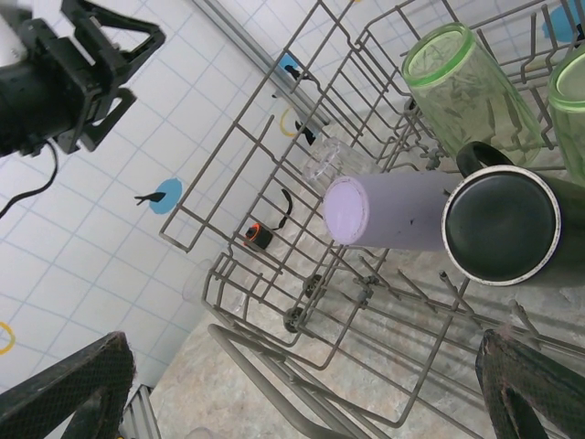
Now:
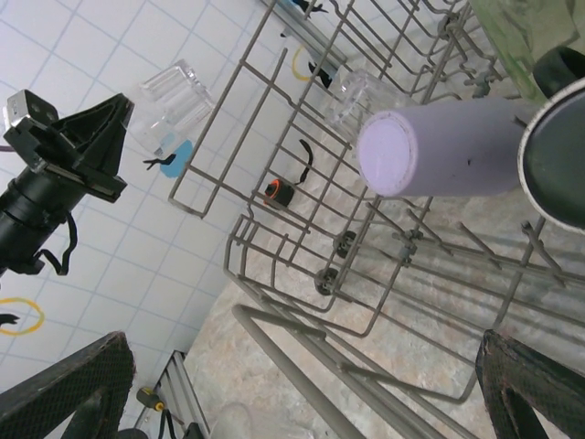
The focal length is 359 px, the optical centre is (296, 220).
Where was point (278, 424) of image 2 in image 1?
out of view
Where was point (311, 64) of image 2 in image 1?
[297, 123]
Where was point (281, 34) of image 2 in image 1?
[273, 95]
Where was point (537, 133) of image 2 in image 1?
[454, 205]
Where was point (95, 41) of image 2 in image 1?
hidden
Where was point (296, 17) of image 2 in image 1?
[287, 83]
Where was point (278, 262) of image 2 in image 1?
[251, 299]
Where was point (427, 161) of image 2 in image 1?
[376, 219]
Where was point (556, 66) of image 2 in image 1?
[469, 156]
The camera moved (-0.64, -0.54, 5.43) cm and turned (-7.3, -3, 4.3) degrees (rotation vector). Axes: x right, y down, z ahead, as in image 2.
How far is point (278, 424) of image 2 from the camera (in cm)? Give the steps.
In image 1: out of view, so can't triangulate
Depth by eye ≈ 39.3 cm
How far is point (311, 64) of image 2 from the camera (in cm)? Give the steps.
In image 1: (297, 123)
Lens distortion: small
Corrected for the turn = (297, 123) rotated by (7.3, 3, -4.3) degrees = (307, 71)
Disparity in y = 71 - 64 = 7 px, too small to triangulate
Depth by eye ≈ 80.6 cm
